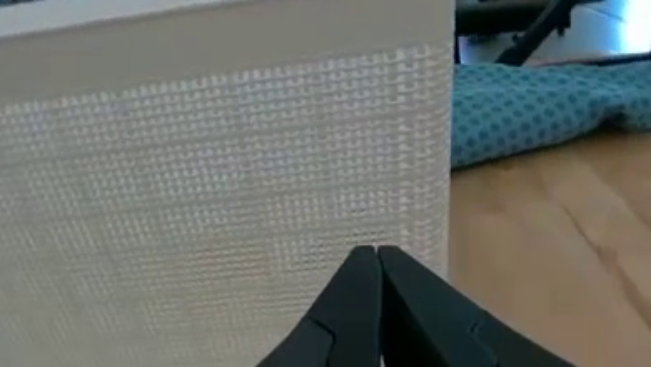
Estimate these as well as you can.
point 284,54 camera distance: 182 mm
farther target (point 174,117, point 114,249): point 114,249
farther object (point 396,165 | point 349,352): point 396,165
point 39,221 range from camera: 219 mm
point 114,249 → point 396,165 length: 122 mm
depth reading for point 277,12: 175 mm
